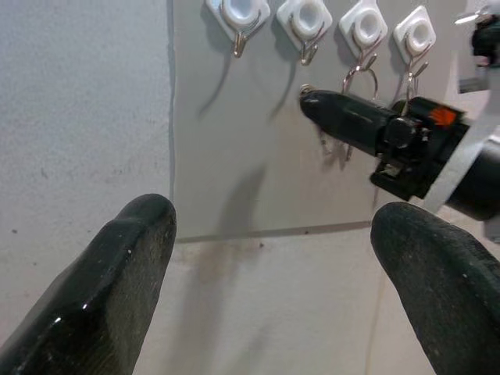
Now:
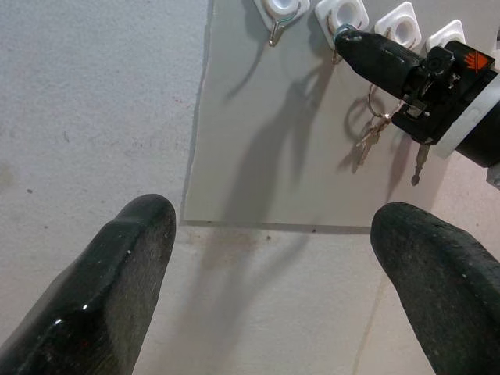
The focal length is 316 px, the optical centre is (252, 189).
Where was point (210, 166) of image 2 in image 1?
[192, 182]
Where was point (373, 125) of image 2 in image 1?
hidden
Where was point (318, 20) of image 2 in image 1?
[281, 25]
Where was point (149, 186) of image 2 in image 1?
hidden
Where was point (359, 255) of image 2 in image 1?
[355, 250]
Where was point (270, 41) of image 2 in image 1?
[235, 52]
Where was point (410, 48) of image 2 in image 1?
[377, 40]
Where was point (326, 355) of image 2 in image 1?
[336, 352]
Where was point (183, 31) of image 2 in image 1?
[147, 54]
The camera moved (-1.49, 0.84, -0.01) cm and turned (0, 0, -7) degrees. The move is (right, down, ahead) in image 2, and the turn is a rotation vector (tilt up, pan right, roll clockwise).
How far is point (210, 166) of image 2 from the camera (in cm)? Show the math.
In image 1: (192, 182)
Lens distortion: small
Corrected for the turn = (192, 182) rotated by (0, 0, 7) degrees = (193, 175)
Parallax in x = 193 − 210 = -17 px
Pixels from centre = 193 − 252 = -59 px
Depth = (focal length × move right − pixels from centre × move ahead) ÷ parallax = (316 × (-1.49) − (-59) × (-0.01)) ÷ (-17) = (-470.84 − 0.59) ÷ (-17) = -471.43 ÷ (-17) = 27.7 cm
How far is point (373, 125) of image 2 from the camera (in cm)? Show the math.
In image 1: hidden, so can't triangulate
Depth by eye ≈ 31.5 cm
